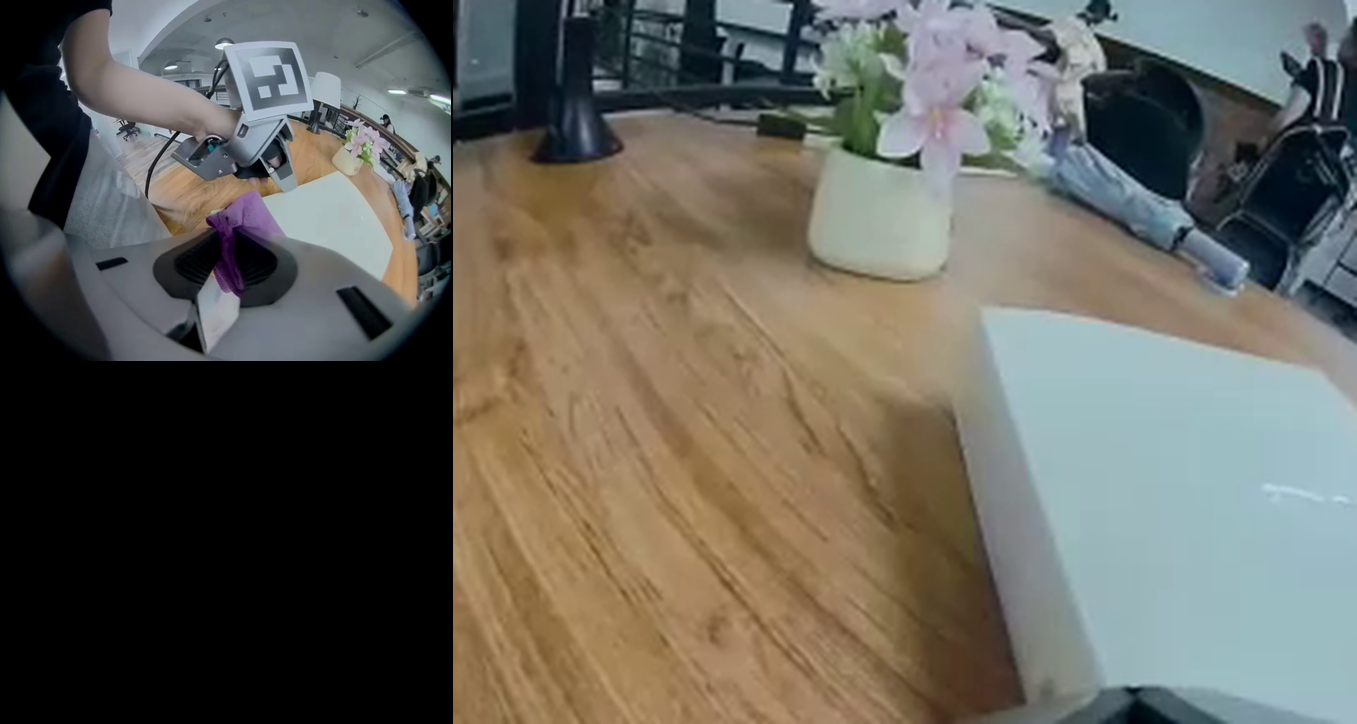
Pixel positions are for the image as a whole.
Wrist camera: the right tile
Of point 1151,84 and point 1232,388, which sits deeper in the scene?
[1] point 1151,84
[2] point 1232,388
[1] point 1151,84
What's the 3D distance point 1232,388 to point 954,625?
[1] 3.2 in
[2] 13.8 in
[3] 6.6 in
[3] 6.6 in
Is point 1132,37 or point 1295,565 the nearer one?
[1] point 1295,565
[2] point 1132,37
[1] point 1295,565
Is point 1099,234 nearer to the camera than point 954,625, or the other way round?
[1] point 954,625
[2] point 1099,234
[1] point 954,625
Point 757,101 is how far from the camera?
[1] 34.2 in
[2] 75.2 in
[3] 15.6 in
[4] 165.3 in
[1] 34.2 in
